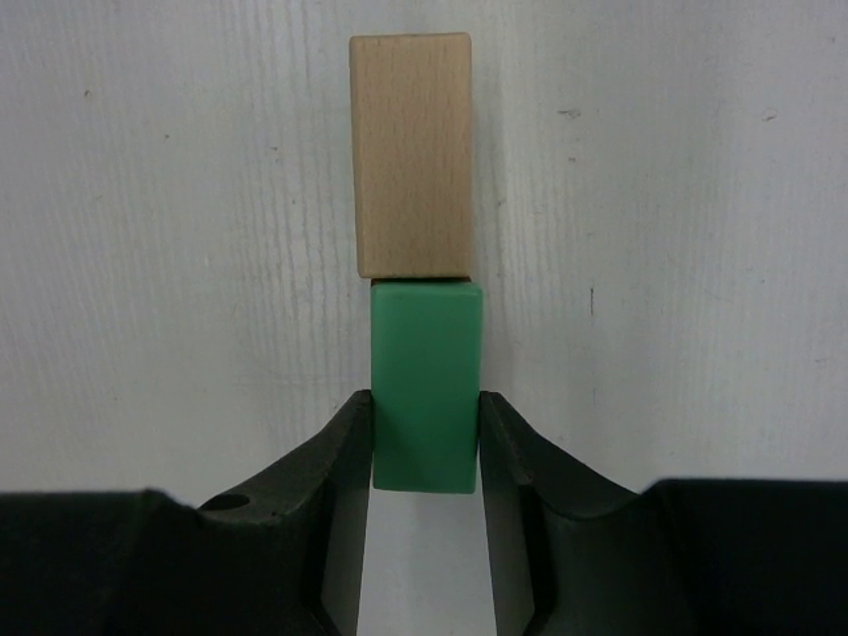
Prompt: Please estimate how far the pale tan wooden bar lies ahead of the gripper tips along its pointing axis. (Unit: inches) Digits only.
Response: 1.3

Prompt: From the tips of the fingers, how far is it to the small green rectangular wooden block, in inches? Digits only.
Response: 0.4

